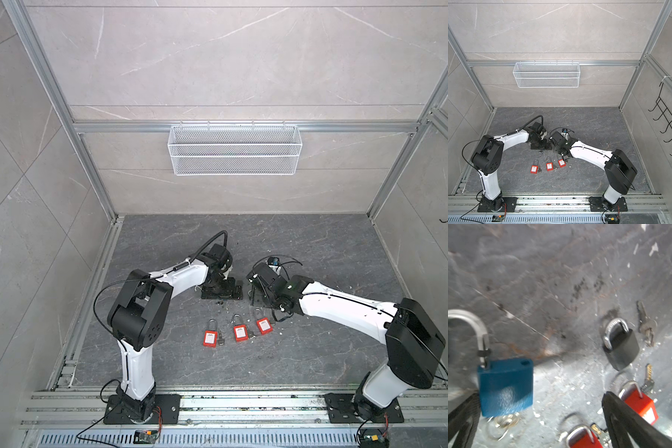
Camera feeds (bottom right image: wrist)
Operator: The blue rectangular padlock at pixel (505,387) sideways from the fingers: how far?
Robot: left by 24 millimetres
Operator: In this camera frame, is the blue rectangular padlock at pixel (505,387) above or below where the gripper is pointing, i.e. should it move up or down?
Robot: up
